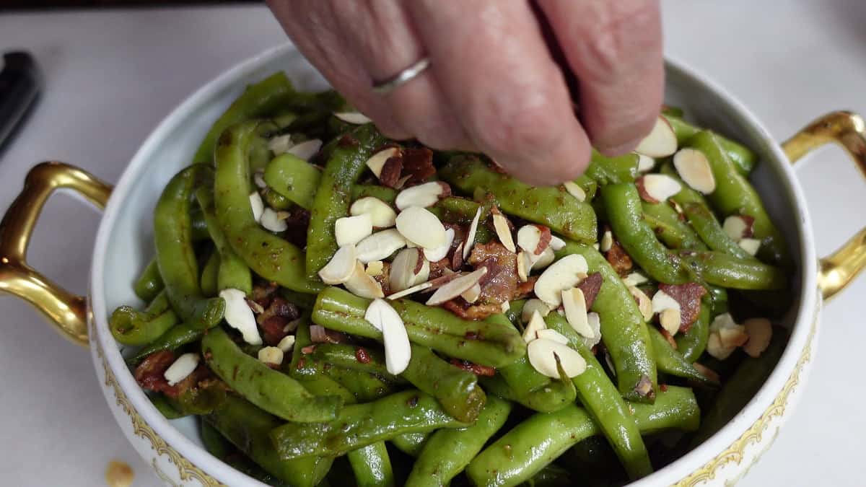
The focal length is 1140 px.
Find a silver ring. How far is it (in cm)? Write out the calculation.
Position in the image: (402, 77)
Edges: (374, 91), (429, 60)
Size in pixels = √((429 − 374)² + (91 − 60)²) = 63 px
Physical size ≈ 1.7 cm
Depth = focal length × physical size / size in pixels = 1140 × 1.7 / 63 = 30.8 cm
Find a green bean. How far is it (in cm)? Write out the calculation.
Position in the image: (568, 433)
Edges: (466, 468), (694, 400)
Size in pixels = √((694 − 466)² + (468 − 400)²) = 238 px
Physical size ≈ 7.5 cm
Depth = focal length × physical size / size in pixels = 1140 × 7.5 / 238 = 35.9 cm
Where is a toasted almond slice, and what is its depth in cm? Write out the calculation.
Position in the image: (550, 356)
Edges: (527, 349), (585, 369)
Size in pixels = √((585 − 527)² + (369 − 349)²) = 61 px
Physical size ≈ 1.9 cm
Depth = focal length × physical size / size in pixels = 1140 × 1.9 / 61 = 35.5 cm
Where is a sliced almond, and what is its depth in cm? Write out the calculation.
Position in the image: (390, 335)
Edges: (377, 299), (403, 370)
Size in pixels = √((403 − 377)² + (370 − 299)²) = 76 px
Physical size ≈ 2.4 cm
Depth = focal length × physical size / size in pixels = 1140 × 2.4 / 76 = 36.0 cm
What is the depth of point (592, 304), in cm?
37.4
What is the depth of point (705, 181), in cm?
41.7
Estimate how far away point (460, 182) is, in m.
0.388
